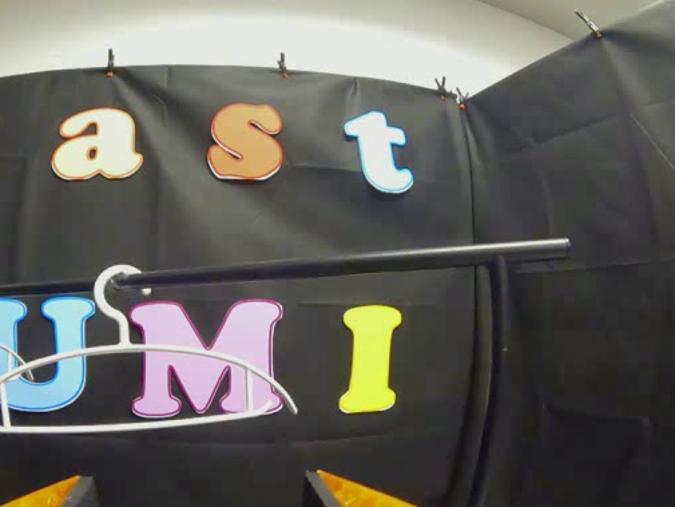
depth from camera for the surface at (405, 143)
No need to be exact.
127 cm

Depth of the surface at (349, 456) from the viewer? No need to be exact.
100 cm

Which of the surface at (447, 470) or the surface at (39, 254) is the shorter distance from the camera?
the surface at (39, 254)

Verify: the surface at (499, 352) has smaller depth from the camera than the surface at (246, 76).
yep

